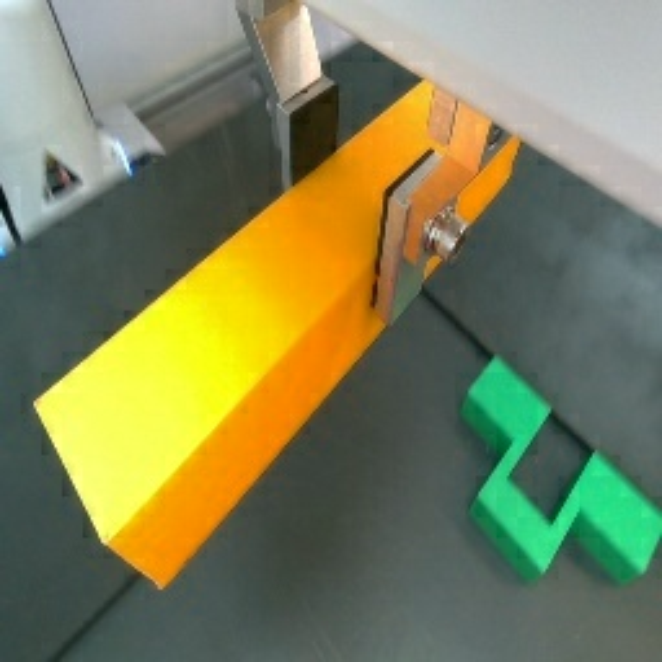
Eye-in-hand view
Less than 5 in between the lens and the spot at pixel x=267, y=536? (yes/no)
no

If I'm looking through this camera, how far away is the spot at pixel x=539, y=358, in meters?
0.396 m

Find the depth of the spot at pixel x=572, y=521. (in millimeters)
333 mm

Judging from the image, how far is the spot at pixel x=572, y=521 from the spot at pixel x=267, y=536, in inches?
10.0 in

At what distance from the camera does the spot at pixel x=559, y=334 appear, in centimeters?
38.4 cm

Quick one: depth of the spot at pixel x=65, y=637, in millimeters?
297 mm

